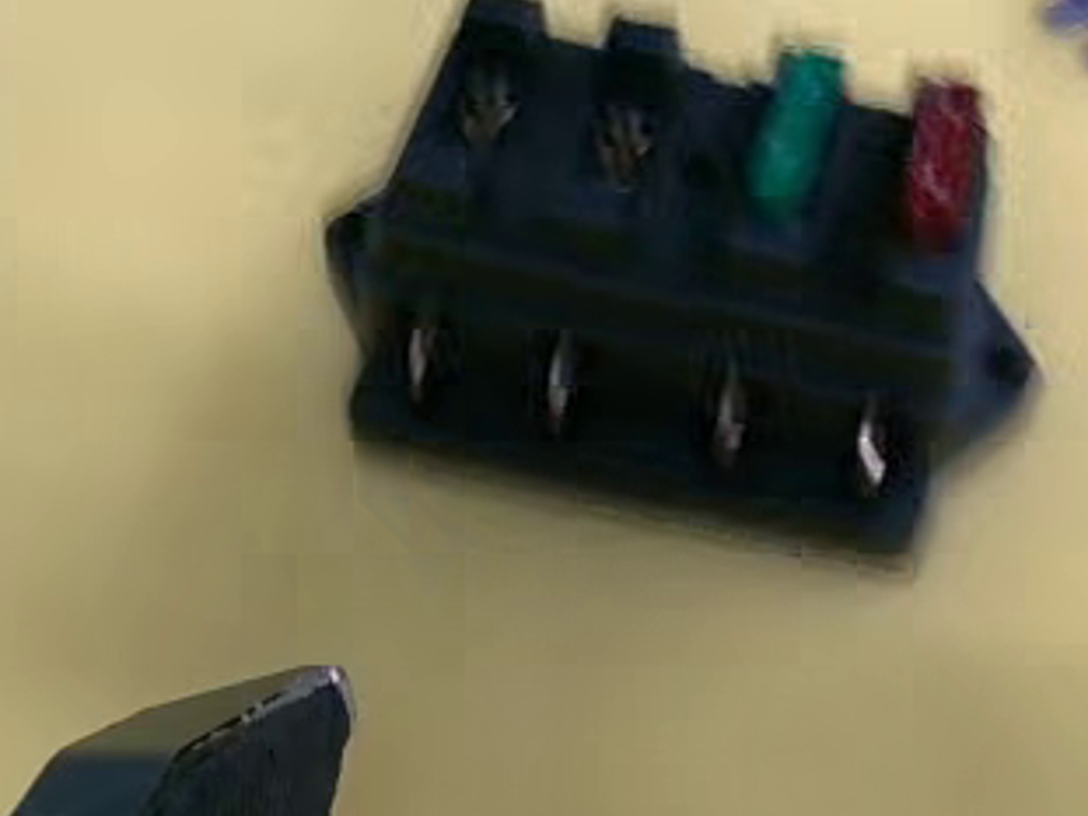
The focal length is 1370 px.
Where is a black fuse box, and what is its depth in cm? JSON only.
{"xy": [568, 285], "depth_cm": 13.5}
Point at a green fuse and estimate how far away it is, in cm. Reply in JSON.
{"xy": [809, 75], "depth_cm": 13.8}
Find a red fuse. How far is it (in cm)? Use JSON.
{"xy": [949, 110], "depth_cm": 13.6}
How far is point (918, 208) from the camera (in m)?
0.132
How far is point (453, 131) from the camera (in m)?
0.139
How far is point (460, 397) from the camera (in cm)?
14.7
